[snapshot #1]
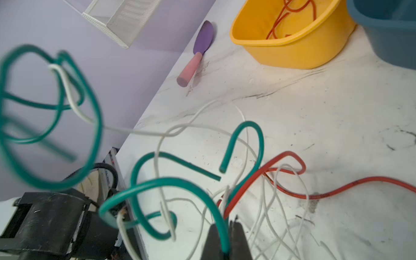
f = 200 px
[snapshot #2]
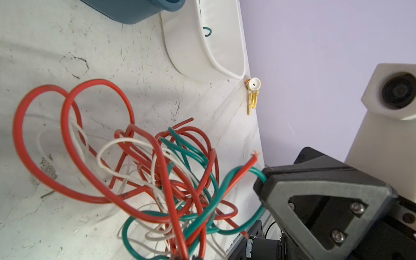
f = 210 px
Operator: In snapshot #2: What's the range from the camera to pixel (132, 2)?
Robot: 19.5 centimetres
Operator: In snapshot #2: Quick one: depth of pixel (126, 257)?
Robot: 18.9 centimetres
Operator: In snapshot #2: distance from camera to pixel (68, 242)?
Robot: 14.8 centimetres
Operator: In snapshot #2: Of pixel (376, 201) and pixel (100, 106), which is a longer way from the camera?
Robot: Pixel (100, 106)
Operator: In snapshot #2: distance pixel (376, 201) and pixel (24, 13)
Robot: 26.6 centimetres
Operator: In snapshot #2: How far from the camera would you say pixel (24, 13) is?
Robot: 15.2 centimetres
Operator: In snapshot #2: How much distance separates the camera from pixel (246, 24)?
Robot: 75.5 centimetres
